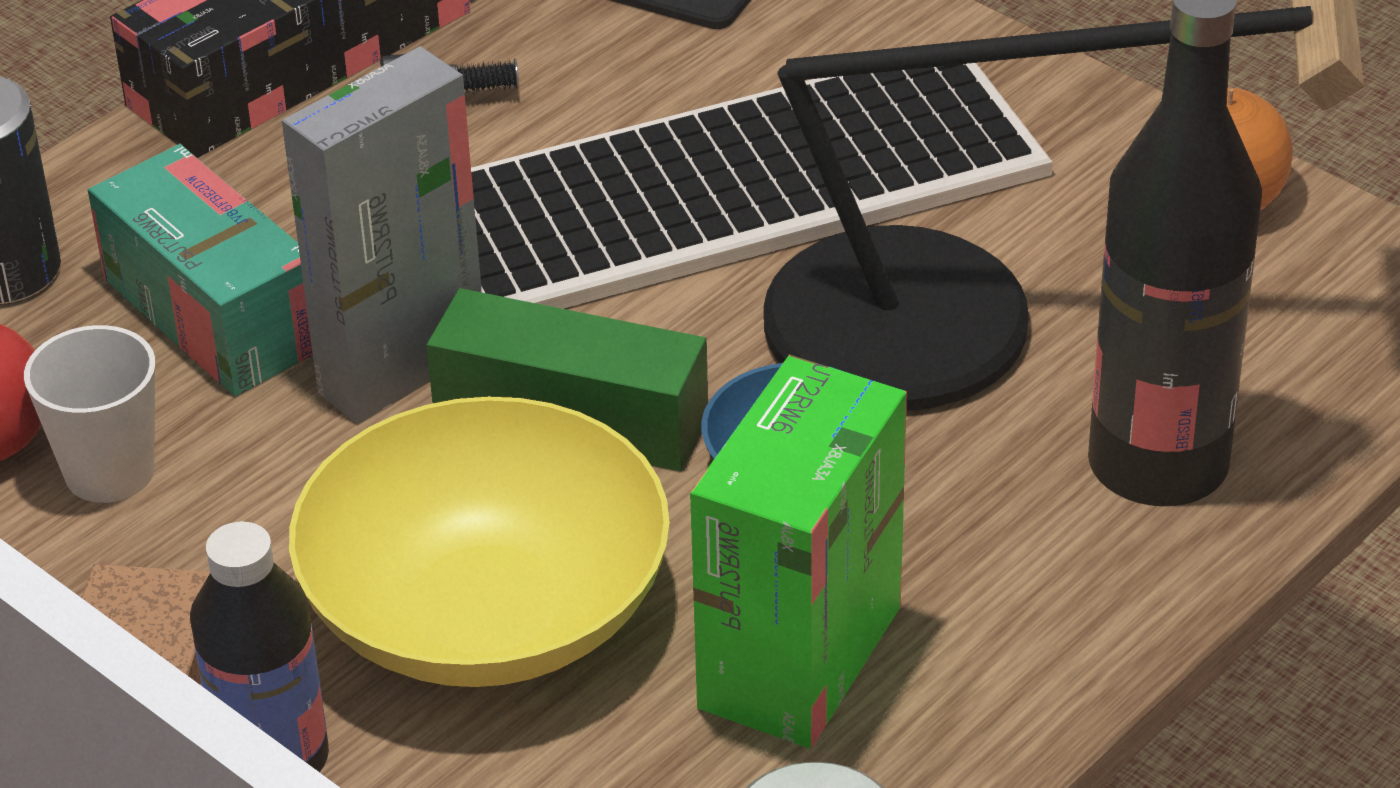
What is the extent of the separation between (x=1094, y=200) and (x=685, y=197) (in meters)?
0.241

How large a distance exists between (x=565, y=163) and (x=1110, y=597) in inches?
17.81

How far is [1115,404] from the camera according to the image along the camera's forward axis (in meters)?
1.721

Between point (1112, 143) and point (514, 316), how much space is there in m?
0.412

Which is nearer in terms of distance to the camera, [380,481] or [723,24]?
[380,481]

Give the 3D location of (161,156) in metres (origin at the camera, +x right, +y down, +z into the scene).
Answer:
(-0.307, -0.135, 1.881)

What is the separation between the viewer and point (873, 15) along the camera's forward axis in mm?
2083

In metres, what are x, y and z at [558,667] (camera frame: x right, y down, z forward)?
(-0.070, 0.135, 1.628)

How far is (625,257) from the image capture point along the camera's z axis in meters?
1.886

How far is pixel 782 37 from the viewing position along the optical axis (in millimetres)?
2068

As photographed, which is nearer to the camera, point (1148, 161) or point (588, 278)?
point (1148, 161)

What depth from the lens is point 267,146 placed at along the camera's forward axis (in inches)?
78.62

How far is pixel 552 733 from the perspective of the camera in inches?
64.64

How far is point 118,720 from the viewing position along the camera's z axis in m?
1.218

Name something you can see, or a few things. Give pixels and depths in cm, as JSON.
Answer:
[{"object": "box", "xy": [798, 549], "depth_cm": 154.0}]

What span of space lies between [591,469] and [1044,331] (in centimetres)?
28.9

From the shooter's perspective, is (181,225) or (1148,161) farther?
(181,225)

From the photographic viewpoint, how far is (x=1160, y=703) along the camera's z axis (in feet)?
5.424
